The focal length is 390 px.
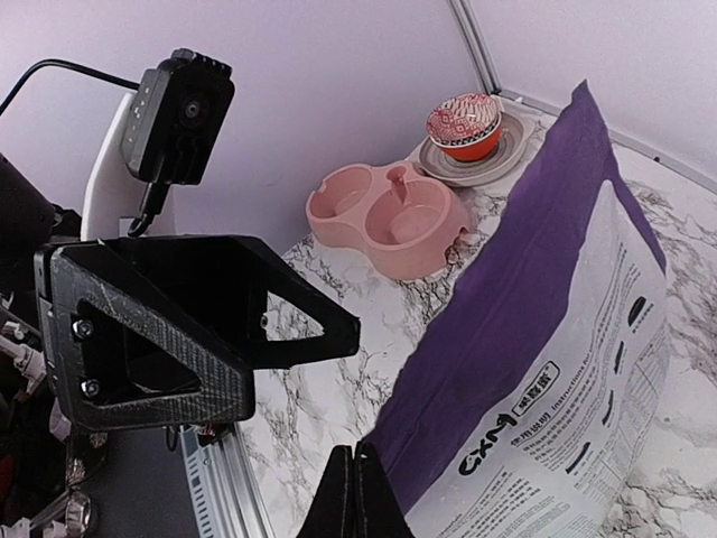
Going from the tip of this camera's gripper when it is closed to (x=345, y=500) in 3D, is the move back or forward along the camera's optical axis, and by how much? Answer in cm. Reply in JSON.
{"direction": "back", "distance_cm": 2.6}

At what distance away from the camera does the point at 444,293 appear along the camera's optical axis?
47.9 centimetres

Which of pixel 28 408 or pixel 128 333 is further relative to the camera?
pixel 28 408

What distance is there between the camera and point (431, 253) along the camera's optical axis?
0.494 m

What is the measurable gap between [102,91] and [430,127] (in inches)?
20.62

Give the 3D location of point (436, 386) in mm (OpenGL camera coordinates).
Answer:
(25, -35, -105)

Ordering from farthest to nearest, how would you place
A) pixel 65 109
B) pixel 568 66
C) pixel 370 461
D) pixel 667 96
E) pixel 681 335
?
1. pixel 568 66
2. pixel 65 109
3. pixel 667 96
4. pixel 681 335
5. pixel 370 461

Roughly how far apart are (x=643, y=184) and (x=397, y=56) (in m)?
0.469

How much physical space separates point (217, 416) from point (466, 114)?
24.52 inches

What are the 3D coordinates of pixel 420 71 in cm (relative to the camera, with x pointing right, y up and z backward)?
(13.7, 37.0, -66.5)

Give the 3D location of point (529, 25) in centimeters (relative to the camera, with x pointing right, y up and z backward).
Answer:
(29.8, 39.7, -50.6)

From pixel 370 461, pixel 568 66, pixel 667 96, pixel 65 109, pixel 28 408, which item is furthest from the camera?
pixel 28 408

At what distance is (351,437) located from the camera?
419 mm

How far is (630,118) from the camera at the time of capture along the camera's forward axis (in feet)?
1.476

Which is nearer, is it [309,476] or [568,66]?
[309,476]

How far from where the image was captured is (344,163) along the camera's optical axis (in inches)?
27.98

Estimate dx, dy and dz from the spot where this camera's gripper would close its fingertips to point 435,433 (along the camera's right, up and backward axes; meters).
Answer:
(0.025, 0.001, -0.013)

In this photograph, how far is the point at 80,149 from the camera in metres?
0.498

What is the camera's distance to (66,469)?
2.087 ft

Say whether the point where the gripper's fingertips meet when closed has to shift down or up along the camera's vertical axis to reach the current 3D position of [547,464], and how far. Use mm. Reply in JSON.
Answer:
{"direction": "down", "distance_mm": 34}

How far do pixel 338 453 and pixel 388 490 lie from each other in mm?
19

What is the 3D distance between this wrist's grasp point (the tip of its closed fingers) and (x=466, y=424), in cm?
4.1

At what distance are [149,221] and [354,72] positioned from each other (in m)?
0.576

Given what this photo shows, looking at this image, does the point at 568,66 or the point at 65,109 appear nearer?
the point at 65,109

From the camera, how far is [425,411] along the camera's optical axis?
0.105 meters

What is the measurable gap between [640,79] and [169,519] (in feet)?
3.064

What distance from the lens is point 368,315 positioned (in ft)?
1.708
